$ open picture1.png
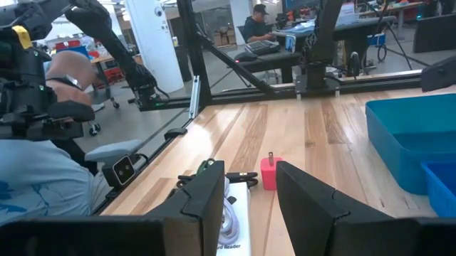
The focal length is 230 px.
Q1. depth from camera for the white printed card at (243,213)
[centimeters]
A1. around 28.0 centimeters

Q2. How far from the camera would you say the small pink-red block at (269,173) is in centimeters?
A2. around 34.4 centimeters

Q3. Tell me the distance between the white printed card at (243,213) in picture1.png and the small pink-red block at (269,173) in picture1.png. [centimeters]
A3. around 8.5 centimeters

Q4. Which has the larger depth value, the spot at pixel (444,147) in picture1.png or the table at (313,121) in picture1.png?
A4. the table at (313,121) in picture1.png

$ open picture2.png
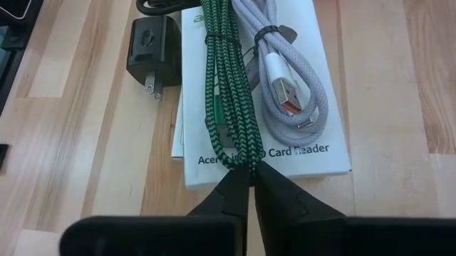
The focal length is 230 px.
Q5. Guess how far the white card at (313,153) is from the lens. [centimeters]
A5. around 11.7 centimeters

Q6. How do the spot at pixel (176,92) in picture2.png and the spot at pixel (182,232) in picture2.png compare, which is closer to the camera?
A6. the spot at pixel (182,232) in picture2.png

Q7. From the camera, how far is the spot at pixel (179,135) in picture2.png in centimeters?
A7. around 13.8 centimeters

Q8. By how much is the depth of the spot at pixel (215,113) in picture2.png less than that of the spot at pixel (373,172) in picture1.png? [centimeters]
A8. 23.5 centimeters

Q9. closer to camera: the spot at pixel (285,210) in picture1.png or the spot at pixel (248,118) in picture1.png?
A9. the spot at pixel (285,210) in picture1.png

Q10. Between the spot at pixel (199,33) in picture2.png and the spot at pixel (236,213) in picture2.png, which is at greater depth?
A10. the spot at pixel (199,33) in picture2.png

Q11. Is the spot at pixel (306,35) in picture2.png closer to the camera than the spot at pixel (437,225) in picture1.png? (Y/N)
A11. N

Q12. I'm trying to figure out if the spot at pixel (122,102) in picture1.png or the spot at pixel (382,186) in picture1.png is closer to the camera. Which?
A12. the spot at pixel (382,186) in picture1.png

